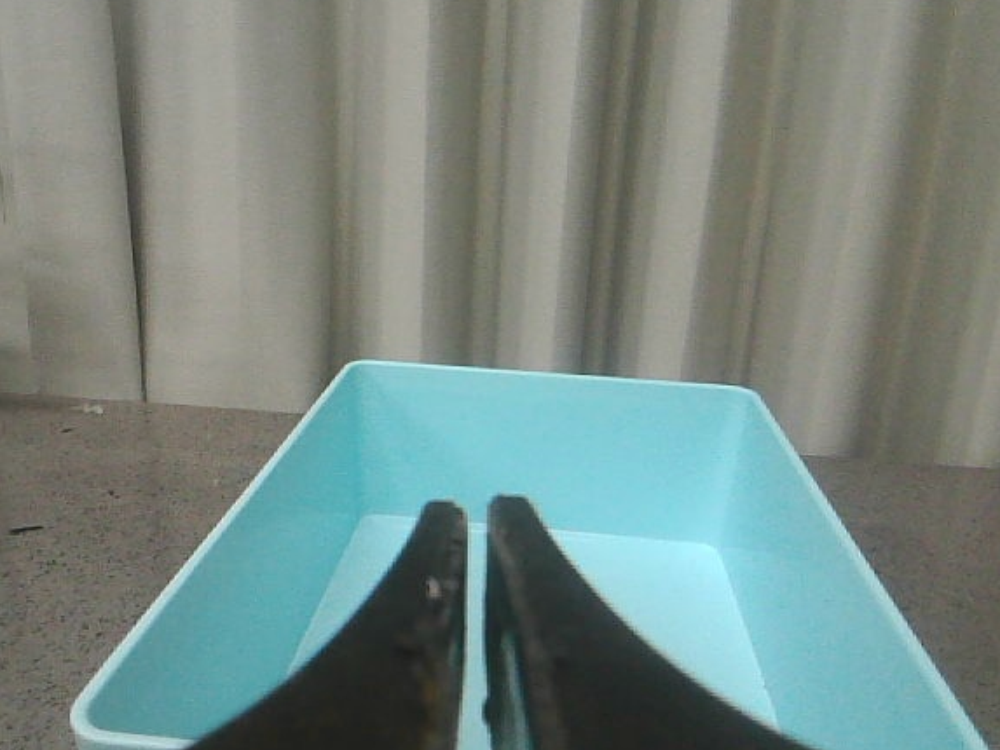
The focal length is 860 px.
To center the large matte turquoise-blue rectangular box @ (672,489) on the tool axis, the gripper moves 12.5 cm right and 18.5 cm down.
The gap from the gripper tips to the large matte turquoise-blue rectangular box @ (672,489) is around 42.4 cm.
